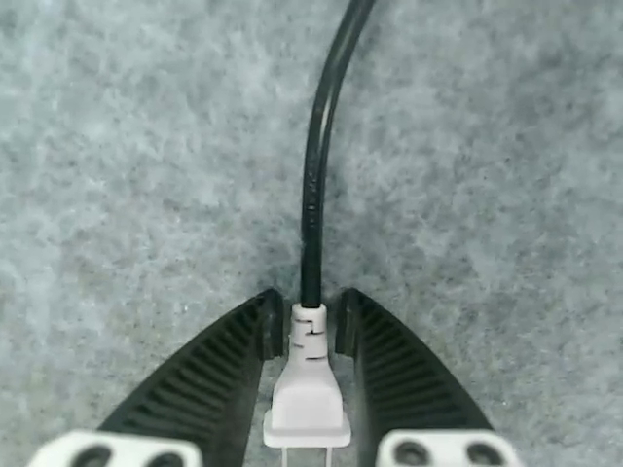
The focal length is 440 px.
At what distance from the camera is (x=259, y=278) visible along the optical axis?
122 mm

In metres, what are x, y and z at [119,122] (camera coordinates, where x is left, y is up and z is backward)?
(0.045, 0.026, -0.106)

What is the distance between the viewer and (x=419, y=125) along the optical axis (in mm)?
114

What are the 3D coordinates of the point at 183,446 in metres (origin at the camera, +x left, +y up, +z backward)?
(0.020, -0.036, -0.073)

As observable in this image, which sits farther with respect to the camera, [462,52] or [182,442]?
[462,52]

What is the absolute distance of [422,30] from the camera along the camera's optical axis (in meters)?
0.107

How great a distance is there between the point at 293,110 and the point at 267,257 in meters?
0.039

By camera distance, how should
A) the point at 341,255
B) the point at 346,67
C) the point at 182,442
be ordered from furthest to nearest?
the point at 341,255 > the point at 346,67 > the point at 182,442

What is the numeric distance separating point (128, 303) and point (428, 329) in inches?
3.42

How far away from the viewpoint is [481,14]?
0.350 ft

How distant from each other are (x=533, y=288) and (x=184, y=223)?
4.08 inches

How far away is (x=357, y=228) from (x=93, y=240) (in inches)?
2.72

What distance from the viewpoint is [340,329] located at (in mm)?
115

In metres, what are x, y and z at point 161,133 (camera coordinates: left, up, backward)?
(0.035, 0.023, -0.107)

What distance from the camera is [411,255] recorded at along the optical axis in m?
0.125

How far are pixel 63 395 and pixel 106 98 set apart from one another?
85 millimetres

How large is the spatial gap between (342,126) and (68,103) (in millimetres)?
65

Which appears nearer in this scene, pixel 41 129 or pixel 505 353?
pixel 41 129

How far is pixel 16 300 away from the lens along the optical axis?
117mm

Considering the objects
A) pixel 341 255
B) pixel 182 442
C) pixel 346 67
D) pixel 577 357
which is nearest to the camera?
pixel 182 442

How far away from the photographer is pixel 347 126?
112mm

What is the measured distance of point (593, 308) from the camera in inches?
5.43
